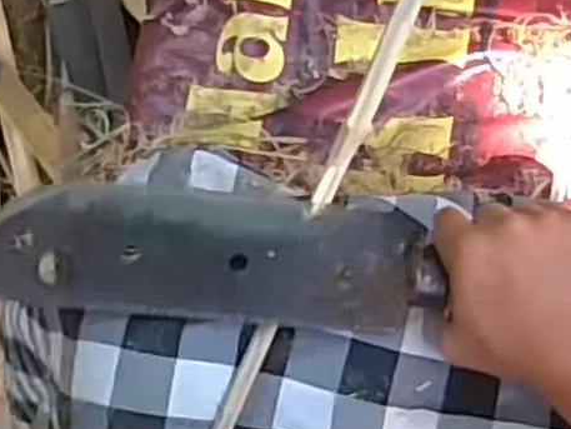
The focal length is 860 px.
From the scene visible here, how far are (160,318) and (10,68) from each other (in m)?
0.657

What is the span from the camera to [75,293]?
461 millimetres

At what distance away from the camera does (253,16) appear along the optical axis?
2.277ft

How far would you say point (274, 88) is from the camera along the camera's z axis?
27.05 inches

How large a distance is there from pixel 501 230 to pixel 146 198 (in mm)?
182

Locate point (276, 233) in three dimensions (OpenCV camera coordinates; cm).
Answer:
(-0.4, 1.0, 45.2)

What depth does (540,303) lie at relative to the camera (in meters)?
0.394

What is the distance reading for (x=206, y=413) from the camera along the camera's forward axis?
451mm

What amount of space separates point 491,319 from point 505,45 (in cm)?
31.4

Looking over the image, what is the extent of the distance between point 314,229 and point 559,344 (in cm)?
13.9

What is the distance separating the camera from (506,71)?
650 mm

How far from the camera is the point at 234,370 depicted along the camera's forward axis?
1.493ft

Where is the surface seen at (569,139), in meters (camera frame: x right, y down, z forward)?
(0.210, -0.056, 0.618)

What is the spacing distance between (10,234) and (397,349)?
20.5cm

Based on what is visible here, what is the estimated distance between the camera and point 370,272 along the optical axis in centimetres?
44.4

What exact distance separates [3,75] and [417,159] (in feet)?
1.797

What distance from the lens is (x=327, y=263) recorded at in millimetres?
446

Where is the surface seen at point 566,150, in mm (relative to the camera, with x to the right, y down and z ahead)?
(208, -48, 619)
